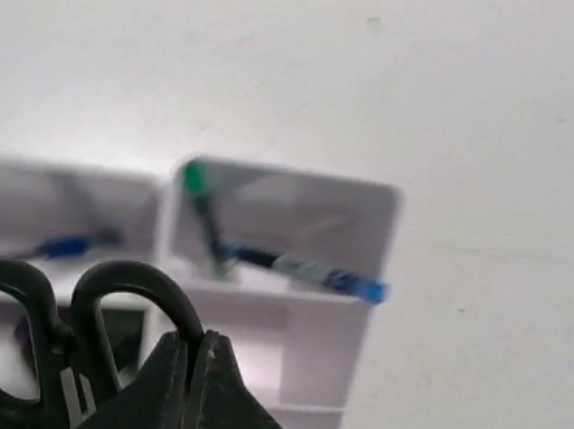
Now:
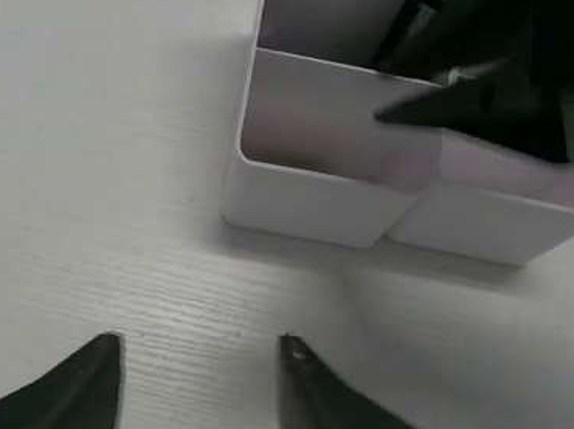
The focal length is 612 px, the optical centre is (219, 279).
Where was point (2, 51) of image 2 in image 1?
out of view
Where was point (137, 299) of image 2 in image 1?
out of view
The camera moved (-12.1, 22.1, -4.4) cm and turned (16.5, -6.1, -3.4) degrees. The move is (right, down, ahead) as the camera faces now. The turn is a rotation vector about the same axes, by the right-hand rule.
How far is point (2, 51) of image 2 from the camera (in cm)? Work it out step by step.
In image 1: out of view, so can't triangulate
Depth ≈ 36.9 cm
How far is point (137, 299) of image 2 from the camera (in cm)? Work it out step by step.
In image 1: out of view, so can't triangulate
Depth ≈ 32.6 cm
